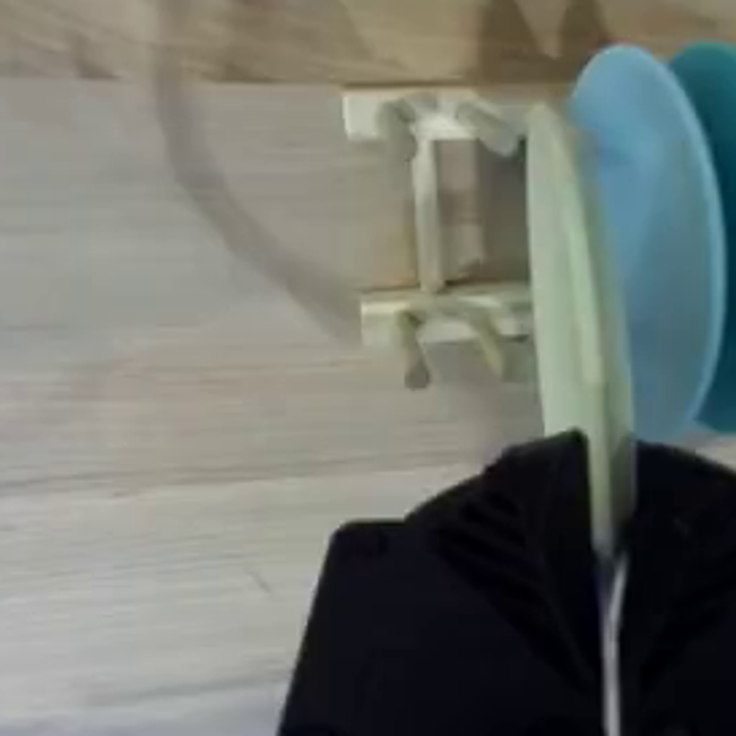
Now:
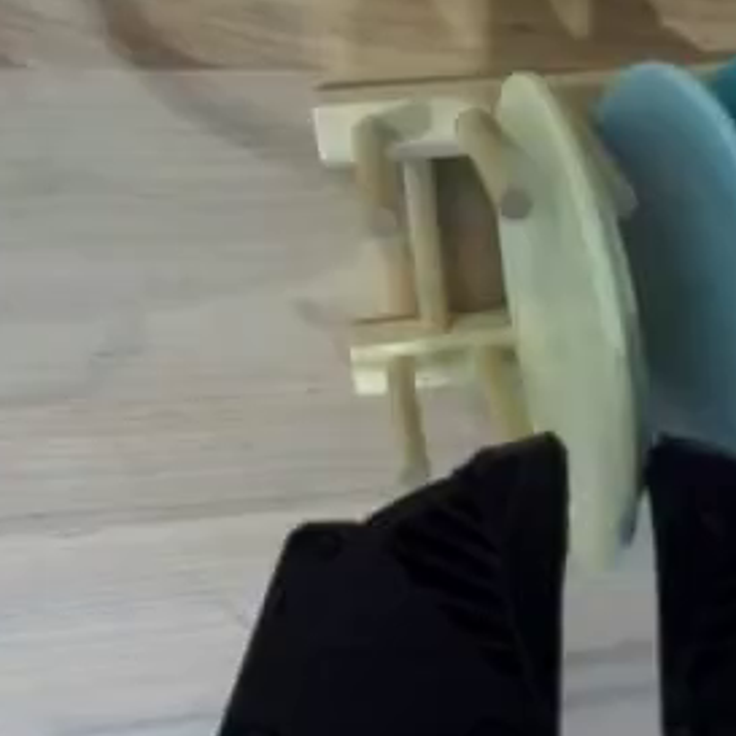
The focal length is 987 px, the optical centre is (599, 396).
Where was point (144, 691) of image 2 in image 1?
[172, 657]
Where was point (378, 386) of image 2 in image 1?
[383, 339]
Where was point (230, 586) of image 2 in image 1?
[255, 549]
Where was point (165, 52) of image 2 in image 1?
[230, 69]
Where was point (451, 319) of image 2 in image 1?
[446, 283]
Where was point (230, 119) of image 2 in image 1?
[277, 124]
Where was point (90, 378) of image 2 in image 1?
[148, 346]
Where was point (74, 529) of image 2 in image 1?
[123, 489]
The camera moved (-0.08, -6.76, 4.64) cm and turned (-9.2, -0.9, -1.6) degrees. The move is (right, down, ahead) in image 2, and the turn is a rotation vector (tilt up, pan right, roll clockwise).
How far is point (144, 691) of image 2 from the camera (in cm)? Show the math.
Match in image 1: (172, 657)
Lens distortion: small
With the camera's turn undone = (172, 657) rotated by (9.2, 0.9, 1.6) degrees = (197, 481)
Parallax in y = 481 - 691 = -210 px
Pixels from centre = 481 - 396 = 85 px
Depth = (focal length * move down - pixels from centre * move ahead) / parallax = (987 * (-6.76) - 85 * 4.64) / (-210) = (-6672.12 - 394.4) / (-210) = -7066.52 / (-210) = 33.7 cm
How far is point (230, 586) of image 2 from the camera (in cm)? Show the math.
Match in image 1: (255, 549)
Lens distortion: small
With the camera's turn undone = (255, 549) rotated by (9.2, 0.9, 1.6) degrees = (274, 380)
Parallax in y = 380 - 586 = -206 px
Pixels from centre = 380 - 396 = -16 px
Depth = (focal length * move down - pixels from centre * move ahead) / parallax = (987 * (-6.76) - (-16) * 4.64) / (-206) = (-6672.12 - (-74.24)) / (-206) = -6597.88 / (-206) = 32.0 cm
